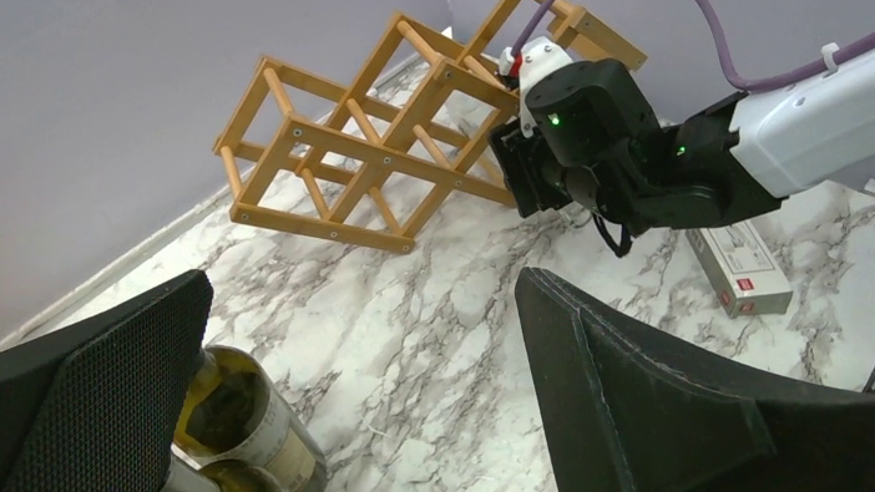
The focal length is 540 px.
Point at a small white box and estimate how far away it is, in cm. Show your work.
Location: (748, 280)
Edge pixels: (712, 284), (771, 253)
Apparent span = √((771 - 712)² + (284 - 253)²) = 67 px
Actual span ≈ 6.4 cm
Depth = focal length · actual span / apparent span = 540 · 6.4 / 67 = 51.6 cm
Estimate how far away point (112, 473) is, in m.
0.096
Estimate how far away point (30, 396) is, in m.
0.074
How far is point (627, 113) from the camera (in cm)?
36.8
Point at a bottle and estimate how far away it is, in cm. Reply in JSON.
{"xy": [238, 422], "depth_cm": 35.1}
